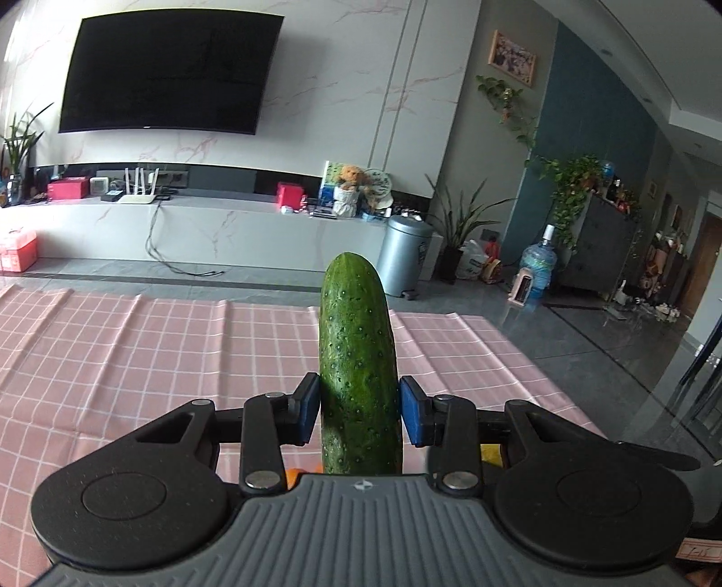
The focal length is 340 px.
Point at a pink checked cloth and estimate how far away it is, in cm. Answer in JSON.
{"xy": [94, 365], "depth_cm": 36.2}
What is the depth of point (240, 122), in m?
1.461
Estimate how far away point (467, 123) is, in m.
1.942
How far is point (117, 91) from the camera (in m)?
1.120
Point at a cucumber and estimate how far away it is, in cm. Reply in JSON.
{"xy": [362, 441], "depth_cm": 12.2}
